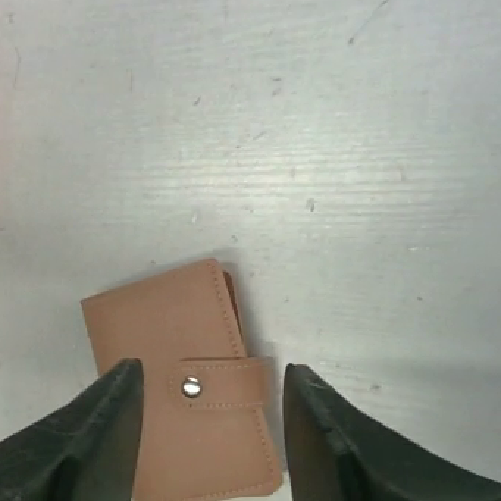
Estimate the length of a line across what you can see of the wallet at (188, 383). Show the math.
Actual span ≈ 10.2 cm
Endpoints: (159, 275), (220, 499)
Apparent span = √((220 − 159)² + (499 − 275)²) = 232 px
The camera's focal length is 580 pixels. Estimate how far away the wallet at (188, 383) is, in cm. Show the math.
Depth = focal length × actual span ÷ apparent span = 580 × 10.2 ÷ 232 = 25.5 cm
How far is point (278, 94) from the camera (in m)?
0.247
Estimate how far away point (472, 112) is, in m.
0.221
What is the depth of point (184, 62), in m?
0.261
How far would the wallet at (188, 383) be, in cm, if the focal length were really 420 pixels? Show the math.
Depth = focal length × actual span ÷ apparent span = 420 × 10.2 ÷ 232 = 18.5 cm
